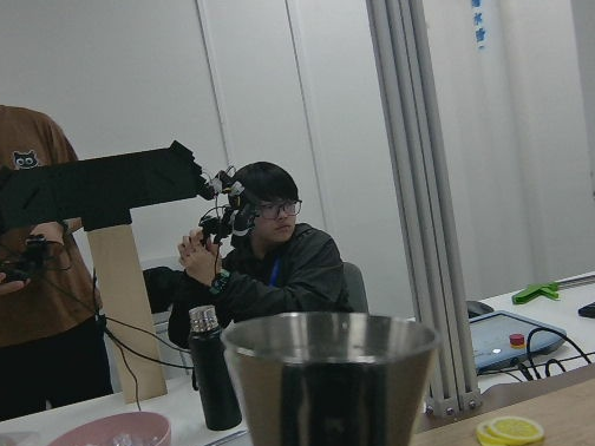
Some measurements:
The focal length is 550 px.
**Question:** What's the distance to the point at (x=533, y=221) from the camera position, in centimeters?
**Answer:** ~281.6 cm.

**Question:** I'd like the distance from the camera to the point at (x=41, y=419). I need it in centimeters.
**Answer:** ~116.7 cm.

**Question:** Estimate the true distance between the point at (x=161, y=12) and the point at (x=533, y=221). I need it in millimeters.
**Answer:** ~2055 mm.

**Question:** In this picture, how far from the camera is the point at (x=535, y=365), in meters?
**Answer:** ~1.029 m.

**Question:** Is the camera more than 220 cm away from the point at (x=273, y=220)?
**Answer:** No.

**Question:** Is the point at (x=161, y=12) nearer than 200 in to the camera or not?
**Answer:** Yes.

